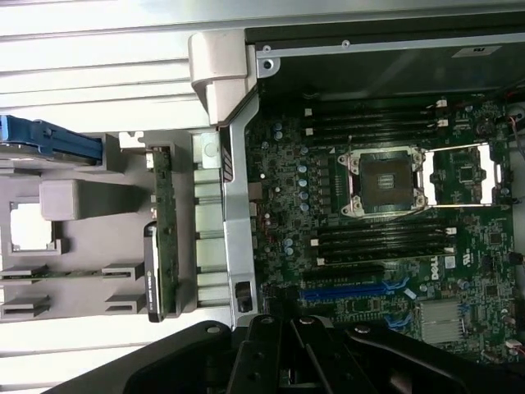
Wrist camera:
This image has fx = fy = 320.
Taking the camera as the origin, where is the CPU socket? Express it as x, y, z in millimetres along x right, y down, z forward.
(136, -27, 353)
